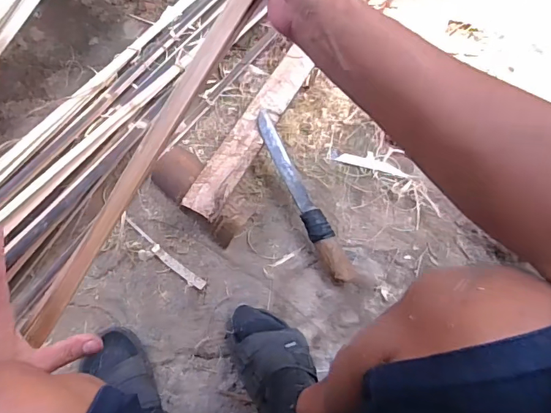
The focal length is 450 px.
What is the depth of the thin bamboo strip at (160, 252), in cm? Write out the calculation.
Edge pixels: (122, 217), (205, 287)
Actual size ≈ 18.2 cm
Apparent size = √((205 − 122)² + (287 − 217)²) = 109 px
Depth = focal length × actual size / apparent size = 450 × 18.2 / 109 = 75.1 cm
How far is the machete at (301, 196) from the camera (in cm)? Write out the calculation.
Edge pixels: (257, 116), (346, 282)
Actual size ≈ 31.2 cm
Apparent size = √((346 − 257)² + (282 − 116)²) = 188 px
Depth = focal length × actual size / apparent size = 450 × 31.2 / 188 = 74.7 cm
